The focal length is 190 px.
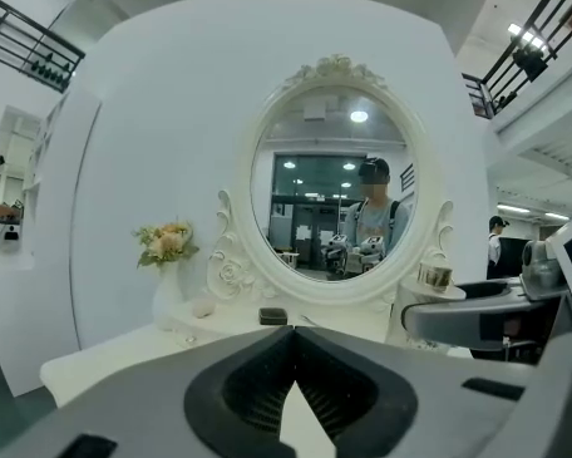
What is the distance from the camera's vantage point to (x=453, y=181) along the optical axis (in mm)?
402

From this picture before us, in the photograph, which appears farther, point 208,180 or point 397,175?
point 208,180

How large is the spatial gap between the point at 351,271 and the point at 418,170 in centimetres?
32.2

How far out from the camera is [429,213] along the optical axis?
0.39 m

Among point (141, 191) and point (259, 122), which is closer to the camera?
point (259, 122)

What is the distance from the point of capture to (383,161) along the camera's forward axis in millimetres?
464

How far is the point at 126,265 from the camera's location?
2.213ft

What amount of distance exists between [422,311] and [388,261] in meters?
0.34

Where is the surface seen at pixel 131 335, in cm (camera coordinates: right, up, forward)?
(-41.9, -28.2, 38.8)

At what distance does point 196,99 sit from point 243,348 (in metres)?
0.86

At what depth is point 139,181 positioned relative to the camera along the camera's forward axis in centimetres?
67.2

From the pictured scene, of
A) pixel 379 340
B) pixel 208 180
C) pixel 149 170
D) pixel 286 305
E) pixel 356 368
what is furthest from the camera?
pixel 149 170

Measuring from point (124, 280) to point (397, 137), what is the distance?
1.14m

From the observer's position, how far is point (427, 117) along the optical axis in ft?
1.40

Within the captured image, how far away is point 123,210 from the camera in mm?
690

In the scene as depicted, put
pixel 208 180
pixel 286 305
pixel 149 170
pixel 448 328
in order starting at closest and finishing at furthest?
1. pixel 448 328
2. pixel 286 305
3. pixel 208 180
4. pixel 149 170

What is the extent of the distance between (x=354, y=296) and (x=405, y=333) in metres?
0.30

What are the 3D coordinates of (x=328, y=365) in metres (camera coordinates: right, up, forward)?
(0.018, -0.061, 0.072)

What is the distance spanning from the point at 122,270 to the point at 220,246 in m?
0.58

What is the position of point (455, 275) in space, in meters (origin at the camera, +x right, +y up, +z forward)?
(0.442, -0.119, 0.382)

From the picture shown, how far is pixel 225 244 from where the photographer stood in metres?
0.50

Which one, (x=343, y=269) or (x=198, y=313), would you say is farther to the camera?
(x=343, y=269)

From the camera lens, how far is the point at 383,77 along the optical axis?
45.2 centimetres
